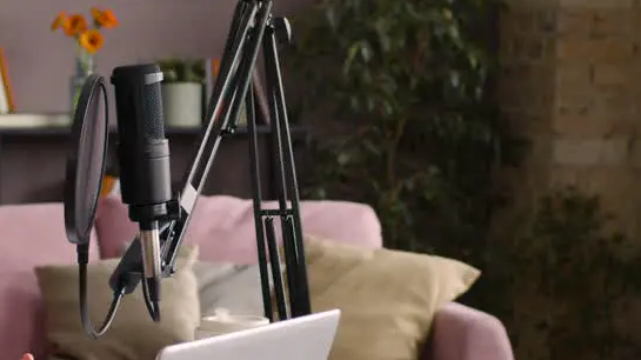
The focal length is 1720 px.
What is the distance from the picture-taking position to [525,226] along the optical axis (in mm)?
6075

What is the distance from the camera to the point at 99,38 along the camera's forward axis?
5631 mm

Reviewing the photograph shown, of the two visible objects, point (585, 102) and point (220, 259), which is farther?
point (585, 102)

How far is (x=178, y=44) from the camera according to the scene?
5.98m

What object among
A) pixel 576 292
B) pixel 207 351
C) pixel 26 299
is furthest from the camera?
pixel 576 292

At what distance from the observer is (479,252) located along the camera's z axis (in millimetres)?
6075

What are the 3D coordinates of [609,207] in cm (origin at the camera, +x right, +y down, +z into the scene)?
(99, 9, 593)

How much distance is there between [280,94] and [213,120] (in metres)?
0.31

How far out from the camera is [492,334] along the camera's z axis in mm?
3996

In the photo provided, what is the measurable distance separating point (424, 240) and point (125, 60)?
1.22m

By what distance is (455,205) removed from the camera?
597cm

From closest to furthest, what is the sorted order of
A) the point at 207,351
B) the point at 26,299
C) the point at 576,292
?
the point at 207,351
the point at 26,299
the point at 576,292

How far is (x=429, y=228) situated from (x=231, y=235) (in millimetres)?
1816

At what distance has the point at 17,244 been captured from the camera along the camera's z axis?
13.8 feet

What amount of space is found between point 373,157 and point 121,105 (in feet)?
13.9

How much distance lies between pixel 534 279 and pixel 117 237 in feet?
6.49

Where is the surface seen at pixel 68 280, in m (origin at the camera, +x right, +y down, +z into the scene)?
(-0.60, 0.24, 4.08)

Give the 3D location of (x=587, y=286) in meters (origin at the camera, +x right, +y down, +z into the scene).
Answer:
(0.88, 0.35, 5.74)

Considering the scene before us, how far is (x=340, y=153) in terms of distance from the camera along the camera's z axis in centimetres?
573

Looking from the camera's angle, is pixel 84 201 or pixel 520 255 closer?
pixel 84 201

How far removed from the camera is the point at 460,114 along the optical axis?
6.01m

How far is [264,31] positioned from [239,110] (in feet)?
0.38
